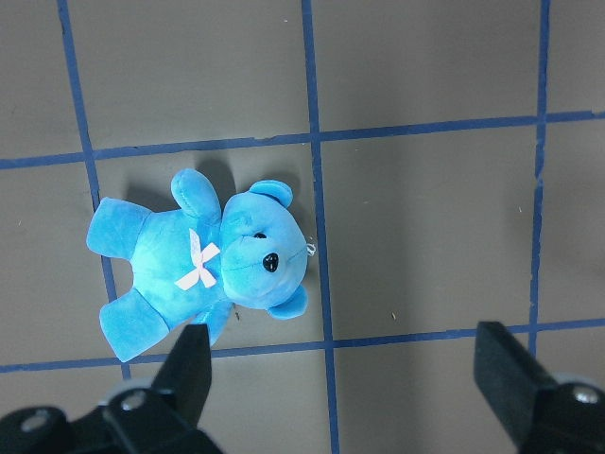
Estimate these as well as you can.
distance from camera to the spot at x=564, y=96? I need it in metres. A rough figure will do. It's about 0.46 m away.
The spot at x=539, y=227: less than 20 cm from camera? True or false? False
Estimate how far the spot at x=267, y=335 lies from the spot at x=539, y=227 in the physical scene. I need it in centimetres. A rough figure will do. It's about 33 cm.
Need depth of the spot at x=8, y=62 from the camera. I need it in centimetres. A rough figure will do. Close to 44 cm.
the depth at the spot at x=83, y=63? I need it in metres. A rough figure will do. Approximately 0.44 m.
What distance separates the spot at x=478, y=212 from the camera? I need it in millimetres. Roughly 483 mm.
